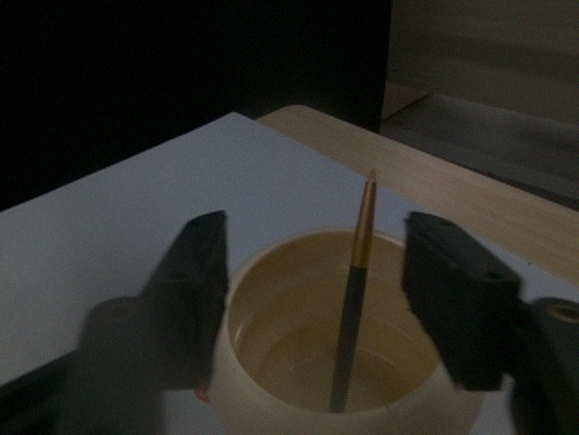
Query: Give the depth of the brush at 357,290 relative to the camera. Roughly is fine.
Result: 15 cm
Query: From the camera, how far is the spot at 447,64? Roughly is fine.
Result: 141 cm
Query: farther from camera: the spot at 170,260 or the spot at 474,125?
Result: The spot at 474,125
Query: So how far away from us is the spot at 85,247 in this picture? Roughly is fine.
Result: 34 cm
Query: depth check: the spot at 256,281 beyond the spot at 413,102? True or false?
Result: False
